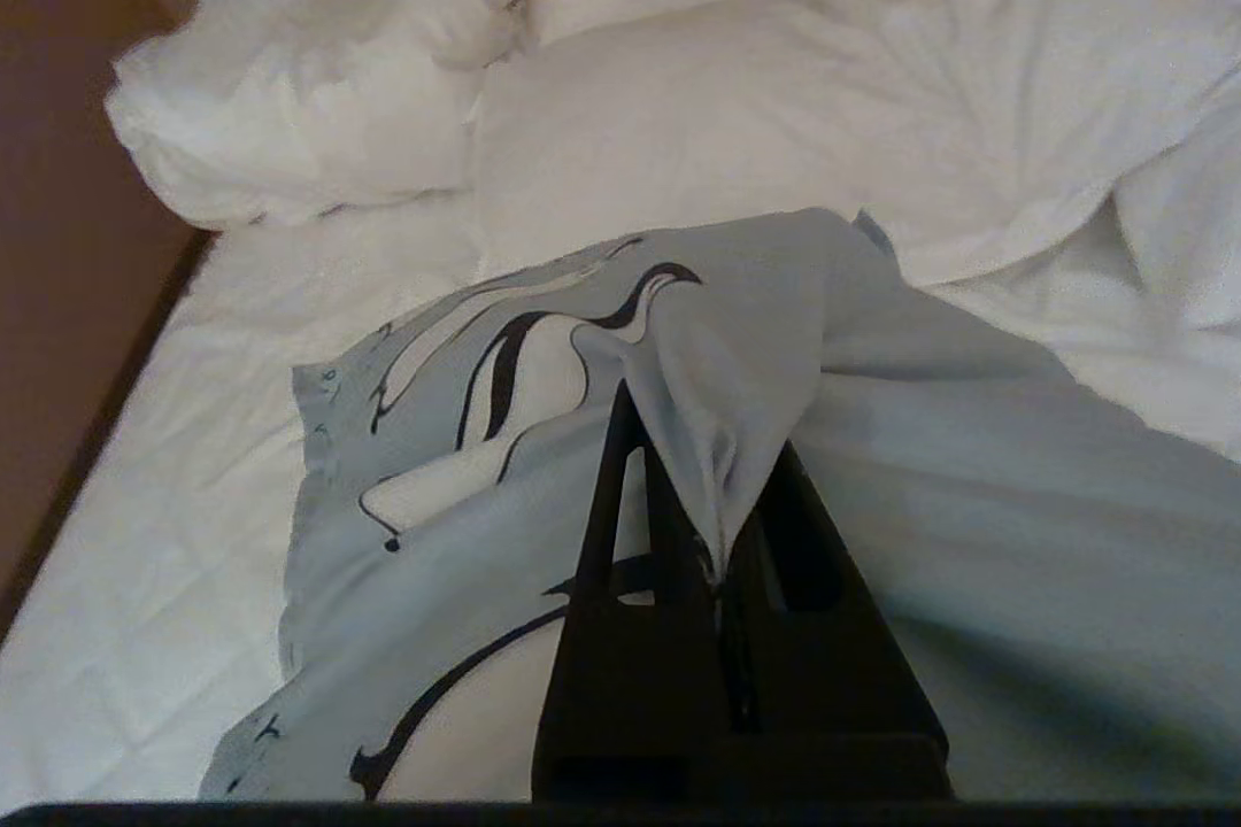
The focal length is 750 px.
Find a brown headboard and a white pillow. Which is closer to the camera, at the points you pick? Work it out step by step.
Brown headboard: pixel (41, 239), depth ≈ 157.9 cm
White pillow: pixel (961, 113), depth ≈ 66.5 cm
Depths: 66.5 < 157.9
Closer: white pillow
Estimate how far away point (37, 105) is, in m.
1.606
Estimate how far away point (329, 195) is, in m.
0.901
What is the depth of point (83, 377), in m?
1.643
